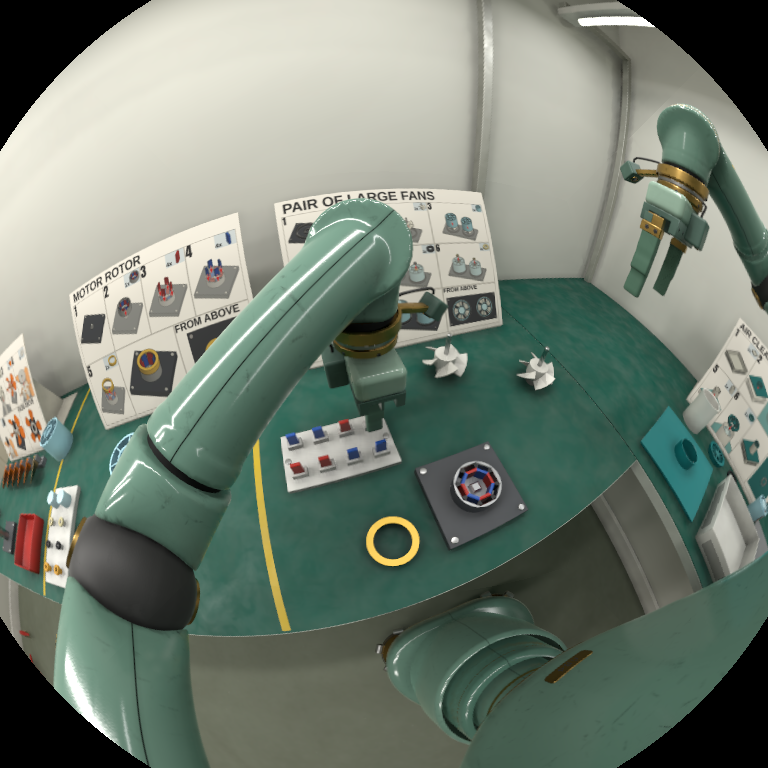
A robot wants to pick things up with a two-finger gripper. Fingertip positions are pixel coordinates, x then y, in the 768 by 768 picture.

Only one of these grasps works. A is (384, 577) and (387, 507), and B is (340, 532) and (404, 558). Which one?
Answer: A

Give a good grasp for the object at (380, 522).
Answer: [[358, 537], [427, 545]]

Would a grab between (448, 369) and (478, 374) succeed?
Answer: No

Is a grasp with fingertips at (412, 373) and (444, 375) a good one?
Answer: No

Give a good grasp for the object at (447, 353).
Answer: [[424, 348], [478, 354]]

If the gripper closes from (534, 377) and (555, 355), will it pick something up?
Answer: Yes

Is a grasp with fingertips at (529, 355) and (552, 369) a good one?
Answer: Yes

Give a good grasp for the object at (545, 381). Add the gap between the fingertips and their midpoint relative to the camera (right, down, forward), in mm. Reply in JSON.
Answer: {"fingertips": [[521, 396], [555, 385]], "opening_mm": 87, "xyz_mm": [265, 12, 410]}

